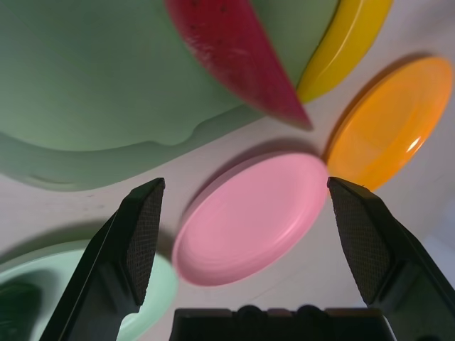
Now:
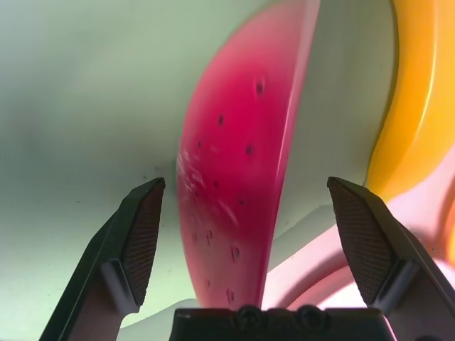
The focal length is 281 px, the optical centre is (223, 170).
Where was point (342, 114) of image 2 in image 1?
[304, 21]
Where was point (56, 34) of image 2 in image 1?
out of view
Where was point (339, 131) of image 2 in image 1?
[298, 34]
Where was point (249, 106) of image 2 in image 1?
out of view
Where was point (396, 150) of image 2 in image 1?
[329, 61]
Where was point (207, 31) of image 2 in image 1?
out of view
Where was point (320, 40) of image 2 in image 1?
out of view
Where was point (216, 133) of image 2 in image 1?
out of view
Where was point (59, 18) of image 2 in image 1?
out of view
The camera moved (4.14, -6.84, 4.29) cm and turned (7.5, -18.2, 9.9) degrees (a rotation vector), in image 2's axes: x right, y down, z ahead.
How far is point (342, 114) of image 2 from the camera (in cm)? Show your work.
In image 1: (304, 21)
Lens distortion: small
Without the rotation = (304, 21) rotated by (-7.5, 18.2, -9.9) degrees = (376, 29)
Shift in y = 29 - 114 = -85 px
Pixels from centre = 29 - 170 = -141 px
Depth = (focal length * move down - pixels from centre * move ahead) / shift = (281 * (-6.84) - (-141) * 4.29) / (-85) = (-1922.04 - (-604.89)) / (-85) = -1317.15 / (-85) = 15.5 cm
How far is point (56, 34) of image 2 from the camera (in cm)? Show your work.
In image 1: out of view, so can't triangulate
Depth by eye: about 10.4 cm
